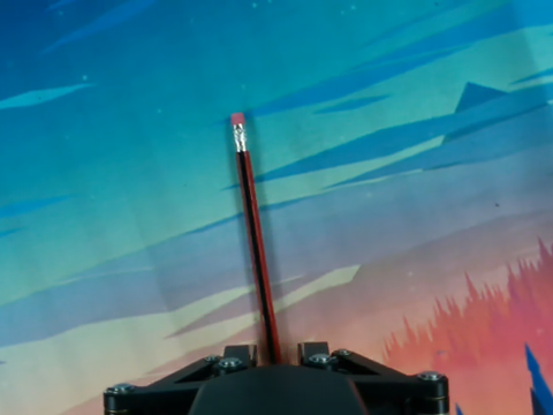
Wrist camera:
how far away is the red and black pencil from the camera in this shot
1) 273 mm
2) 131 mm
1)

